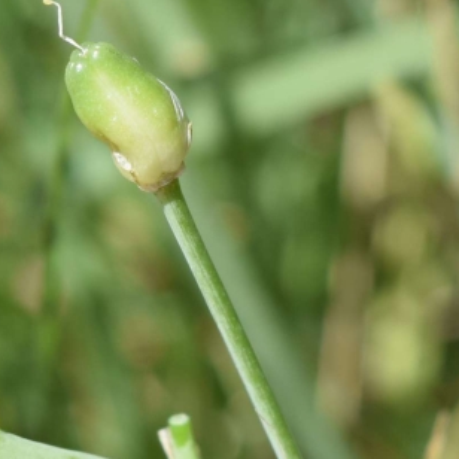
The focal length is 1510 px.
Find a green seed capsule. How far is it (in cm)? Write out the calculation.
Position in the image: (128, 112)
Edges: (45, 0), (176, 176)
Apparent size = sqrt((176 - 45)**2 + (176 - 0)**2) = 219 px
Real size ~ 1.2 cm
Depth = focal length * real size / apparent size = 1510 * 1.2 / 219 = 8.3 cm
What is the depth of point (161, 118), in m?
0.084
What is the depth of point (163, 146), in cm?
8.4
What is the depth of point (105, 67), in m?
0.082
